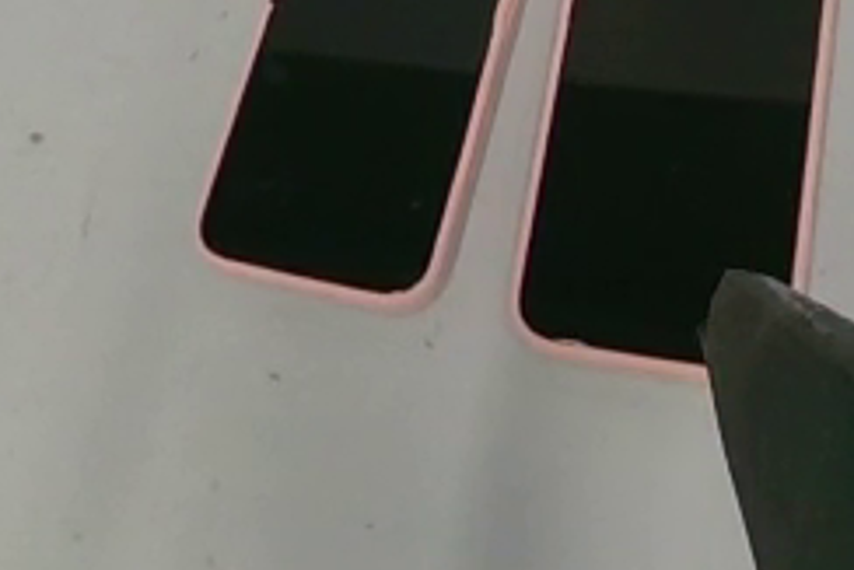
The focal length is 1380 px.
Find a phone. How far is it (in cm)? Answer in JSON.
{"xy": [365, 103], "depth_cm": 40.3}
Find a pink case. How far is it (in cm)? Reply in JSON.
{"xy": [824, 50], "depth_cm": 37.6}
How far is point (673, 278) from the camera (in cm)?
36.1
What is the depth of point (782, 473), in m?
0.126
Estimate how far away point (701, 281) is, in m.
0.359
